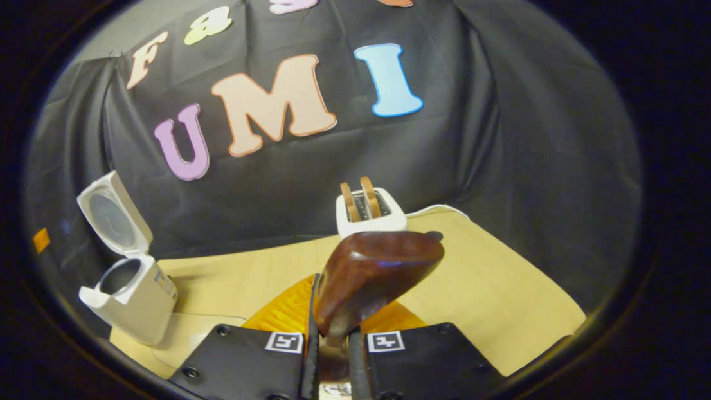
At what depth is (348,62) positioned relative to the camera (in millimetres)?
551

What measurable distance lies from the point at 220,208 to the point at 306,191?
34.1 centimetres

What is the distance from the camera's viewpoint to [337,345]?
0.267ft

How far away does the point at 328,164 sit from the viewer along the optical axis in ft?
2.200

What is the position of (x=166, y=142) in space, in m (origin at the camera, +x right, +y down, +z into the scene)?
(-0.725, -0.249, 0.518)

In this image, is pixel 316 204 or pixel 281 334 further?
pixel 316 204

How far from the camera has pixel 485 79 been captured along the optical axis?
56.5 cm

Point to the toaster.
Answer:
[371, 213]

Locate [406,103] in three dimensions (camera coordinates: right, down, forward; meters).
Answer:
(0.179, -0.363, 0.613)

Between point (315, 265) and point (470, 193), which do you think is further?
point (470, 193)

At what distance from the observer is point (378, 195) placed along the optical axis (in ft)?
1.526

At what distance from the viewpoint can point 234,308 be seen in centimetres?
36.4

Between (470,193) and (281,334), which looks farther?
(470,193)

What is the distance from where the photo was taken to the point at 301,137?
62.3 centimetres

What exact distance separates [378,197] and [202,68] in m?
0.795

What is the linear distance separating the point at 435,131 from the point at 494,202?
40.8cm

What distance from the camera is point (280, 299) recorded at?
9.8 cm

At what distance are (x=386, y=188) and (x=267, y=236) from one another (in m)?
0.489
